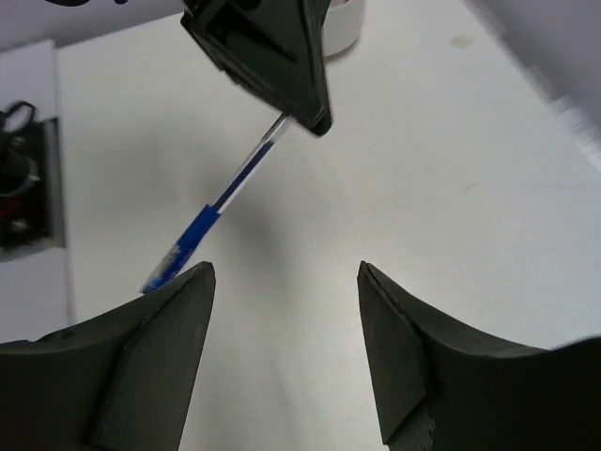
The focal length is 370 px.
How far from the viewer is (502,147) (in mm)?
499

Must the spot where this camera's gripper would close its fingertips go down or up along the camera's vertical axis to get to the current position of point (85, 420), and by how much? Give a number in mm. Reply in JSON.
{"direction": "down", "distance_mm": 17}

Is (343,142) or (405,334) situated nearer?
(405,334)

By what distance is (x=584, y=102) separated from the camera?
20.01 inches

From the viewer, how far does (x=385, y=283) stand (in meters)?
0.119

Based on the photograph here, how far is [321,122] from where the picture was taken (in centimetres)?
20.0

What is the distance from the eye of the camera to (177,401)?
4.27 inches

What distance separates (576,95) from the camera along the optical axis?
1.696 feet

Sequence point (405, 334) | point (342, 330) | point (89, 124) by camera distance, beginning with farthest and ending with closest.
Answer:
point (89, 124) > point (342, 330) > point (405, 334)

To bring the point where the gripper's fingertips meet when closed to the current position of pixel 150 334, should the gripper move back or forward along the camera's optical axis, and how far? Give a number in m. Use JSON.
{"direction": "back", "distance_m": 0.062}

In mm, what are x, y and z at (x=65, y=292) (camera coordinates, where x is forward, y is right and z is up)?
(461, -298, -78)

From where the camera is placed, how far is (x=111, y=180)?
0.526 metres

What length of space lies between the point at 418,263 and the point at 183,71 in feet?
1.570

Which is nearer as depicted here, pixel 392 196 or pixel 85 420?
pixel 85 420

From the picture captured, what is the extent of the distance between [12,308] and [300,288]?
14.28 inches

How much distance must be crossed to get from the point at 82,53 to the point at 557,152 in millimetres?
775

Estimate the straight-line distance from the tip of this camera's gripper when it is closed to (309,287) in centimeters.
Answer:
29.7

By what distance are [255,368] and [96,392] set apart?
365 millimetres

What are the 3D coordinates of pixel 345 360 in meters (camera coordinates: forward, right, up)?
(0.405, 0.049, -0.142)

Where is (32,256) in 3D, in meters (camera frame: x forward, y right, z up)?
(0.484, -0.357, -0.034)

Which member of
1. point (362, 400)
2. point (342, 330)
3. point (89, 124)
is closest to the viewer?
point (362, 400)

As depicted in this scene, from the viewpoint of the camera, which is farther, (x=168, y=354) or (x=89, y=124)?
(x=89, y=124)

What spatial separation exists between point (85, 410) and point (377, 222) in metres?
0.429

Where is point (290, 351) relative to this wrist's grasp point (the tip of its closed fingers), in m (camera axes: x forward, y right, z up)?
(0.263, -0.005, -0.119)

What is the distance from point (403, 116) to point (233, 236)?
0.297m

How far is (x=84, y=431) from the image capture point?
0.066 m

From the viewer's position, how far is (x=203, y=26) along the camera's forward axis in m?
0.194
